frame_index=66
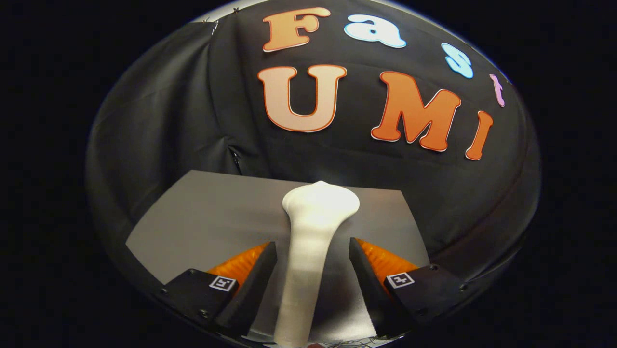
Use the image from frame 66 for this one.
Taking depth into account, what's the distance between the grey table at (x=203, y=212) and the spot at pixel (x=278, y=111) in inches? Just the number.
21.8
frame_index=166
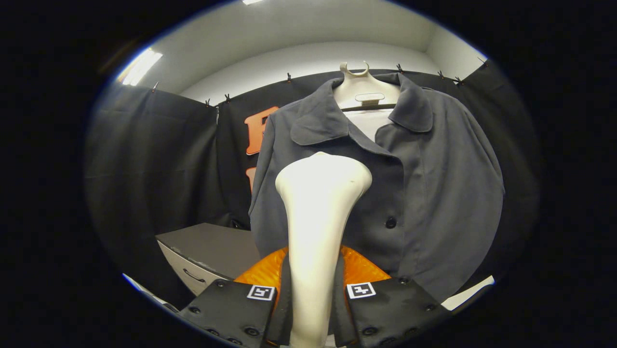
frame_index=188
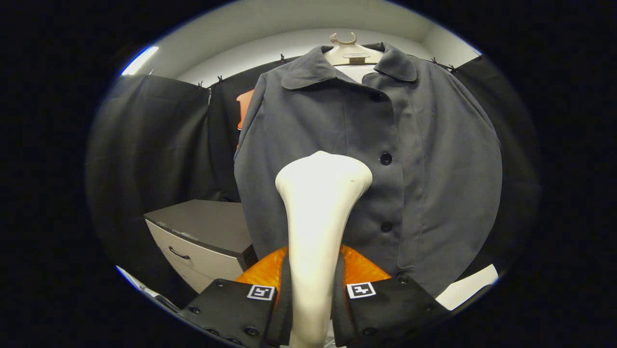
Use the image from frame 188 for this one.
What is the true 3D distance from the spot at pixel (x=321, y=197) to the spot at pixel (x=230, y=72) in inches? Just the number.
61.8
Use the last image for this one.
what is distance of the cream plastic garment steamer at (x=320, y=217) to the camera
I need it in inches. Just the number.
4.6
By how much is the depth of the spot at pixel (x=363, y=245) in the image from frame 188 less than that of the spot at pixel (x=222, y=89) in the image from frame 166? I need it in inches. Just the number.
54.7
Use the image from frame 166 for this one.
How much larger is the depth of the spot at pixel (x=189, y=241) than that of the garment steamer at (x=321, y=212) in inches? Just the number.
11.8
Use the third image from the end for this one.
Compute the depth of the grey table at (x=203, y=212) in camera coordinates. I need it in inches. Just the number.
8.6
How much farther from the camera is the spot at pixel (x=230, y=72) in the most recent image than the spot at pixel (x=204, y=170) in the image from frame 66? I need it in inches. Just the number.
12.0
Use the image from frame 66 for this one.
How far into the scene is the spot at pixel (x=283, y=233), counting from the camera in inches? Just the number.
8.1
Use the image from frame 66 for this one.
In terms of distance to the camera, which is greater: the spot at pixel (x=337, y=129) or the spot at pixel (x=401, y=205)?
spot at pixel (x=337, y=129)
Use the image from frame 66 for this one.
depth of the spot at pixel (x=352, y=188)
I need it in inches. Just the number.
11.9
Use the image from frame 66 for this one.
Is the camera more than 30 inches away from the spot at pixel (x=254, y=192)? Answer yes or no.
No
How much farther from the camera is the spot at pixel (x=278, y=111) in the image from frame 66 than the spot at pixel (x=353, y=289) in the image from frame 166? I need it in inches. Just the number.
21.2
